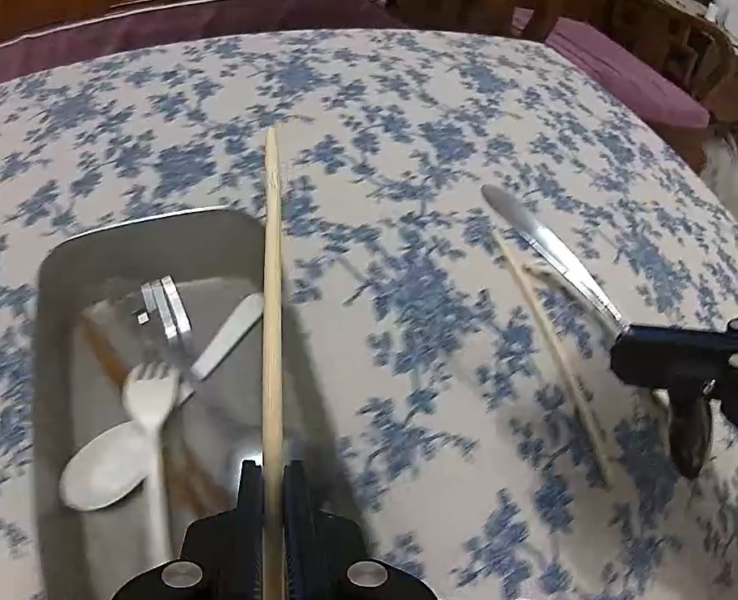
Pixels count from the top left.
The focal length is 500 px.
Comparing the surface at (x=399, y=154) and the surface at (x=152, y=280), the more distant object is the surface at (x=399, y=154).
Checking the surface at (x=119, y=217) against the surface at (x=502, y=454), the one with less depth is the surface at (x=502, y=454).
Between the surface at (x=59, y=248) and the surface at (x=634, y=371), the greater distance from the camera belongs to the surface at (x=59, y=248).
Measured from the camera, the surface at (x=190, y=456) is 0.218 meters away.
The surface at (x=152, y=280) lies at a distance from the surface at (x=119, y=217) of about 0.082 meters.
